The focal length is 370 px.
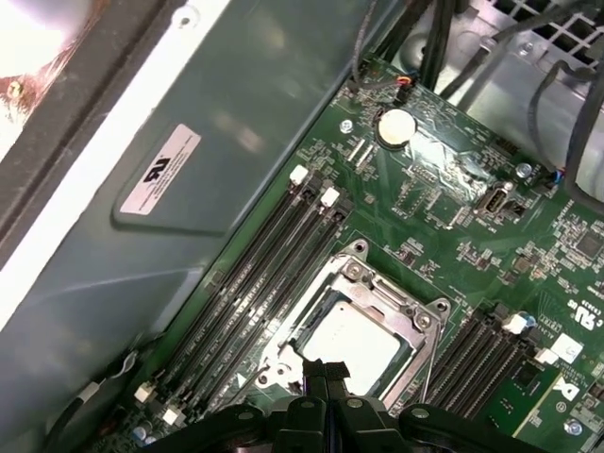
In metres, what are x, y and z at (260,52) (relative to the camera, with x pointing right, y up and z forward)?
(-0.013, 0.056, 0.116)

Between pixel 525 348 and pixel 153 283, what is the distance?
0.19 meters

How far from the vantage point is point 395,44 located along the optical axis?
8.93 inches

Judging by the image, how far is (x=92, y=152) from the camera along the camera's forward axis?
7.0cm

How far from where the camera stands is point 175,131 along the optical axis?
0.335ft

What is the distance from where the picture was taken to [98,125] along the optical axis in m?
0.07

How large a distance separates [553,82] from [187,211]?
221mm

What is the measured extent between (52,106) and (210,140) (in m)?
0.06

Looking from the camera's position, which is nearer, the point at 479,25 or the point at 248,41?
the point at 248,41

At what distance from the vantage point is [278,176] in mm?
216

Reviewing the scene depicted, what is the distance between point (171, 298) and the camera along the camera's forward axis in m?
0.21

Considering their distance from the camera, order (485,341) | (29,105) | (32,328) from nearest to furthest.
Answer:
1. (32,328)
2. (485,341)
3. (29,105)

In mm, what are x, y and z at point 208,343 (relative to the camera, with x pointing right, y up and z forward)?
(-55, -65, 216)

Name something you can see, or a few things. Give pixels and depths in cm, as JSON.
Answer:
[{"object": "cpu cover", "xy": [415, 326], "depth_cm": 20.2}, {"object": "case wall", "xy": [190, 237], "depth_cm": 16.5}]

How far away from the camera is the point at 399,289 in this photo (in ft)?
0.67

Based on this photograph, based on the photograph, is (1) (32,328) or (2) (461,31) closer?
(1) (32,328)

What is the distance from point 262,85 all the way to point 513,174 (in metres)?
0.15

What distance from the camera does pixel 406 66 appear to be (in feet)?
0.75
